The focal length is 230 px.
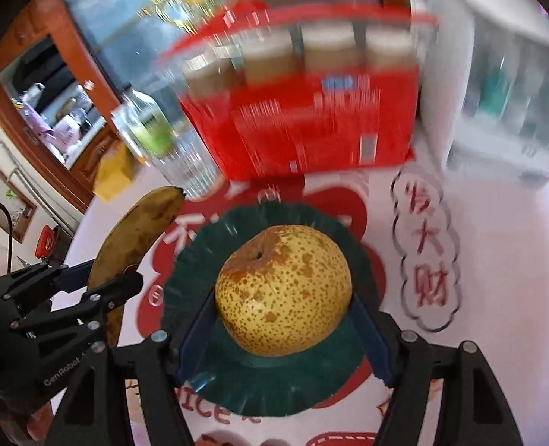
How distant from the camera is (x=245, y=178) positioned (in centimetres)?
31.8

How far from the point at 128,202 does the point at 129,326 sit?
260 mm

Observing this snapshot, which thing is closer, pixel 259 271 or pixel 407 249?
pixel 259 271

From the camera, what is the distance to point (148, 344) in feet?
0.217

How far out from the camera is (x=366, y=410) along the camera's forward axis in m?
0.146

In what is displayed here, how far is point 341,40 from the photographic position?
6.25 inches

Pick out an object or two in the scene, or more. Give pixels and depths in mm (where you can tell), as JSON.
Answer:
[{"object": "plate", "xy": [267, 383], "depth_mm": 177}, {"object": "pear", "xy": [282, 290], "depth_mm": 87}, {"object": "tablecloth", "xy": [506, 309]}]

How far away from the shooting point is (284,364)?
0.614 feet

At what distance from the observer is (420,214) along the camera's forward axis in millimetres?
236

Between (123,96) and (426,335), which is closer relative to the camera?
(426,335)

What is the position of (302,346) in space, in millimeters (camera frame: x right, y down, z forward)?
(12, 56, 92)

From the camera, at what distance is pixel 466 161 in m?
0.215

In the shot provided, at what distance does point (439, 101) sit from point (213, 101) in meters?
0.267

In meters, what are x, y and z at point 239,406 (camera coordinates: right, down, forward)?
(-0.035, 0.170, 0.159)

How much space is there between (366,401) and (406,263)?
149mm

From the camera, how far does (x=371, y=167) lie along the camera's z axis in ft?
0.929

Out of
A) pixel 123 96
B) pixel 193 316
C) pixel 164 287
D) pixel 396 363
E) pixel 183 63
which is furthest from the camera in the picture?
pixel 123 96

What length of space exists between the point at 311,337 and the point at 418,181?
26.8 cm
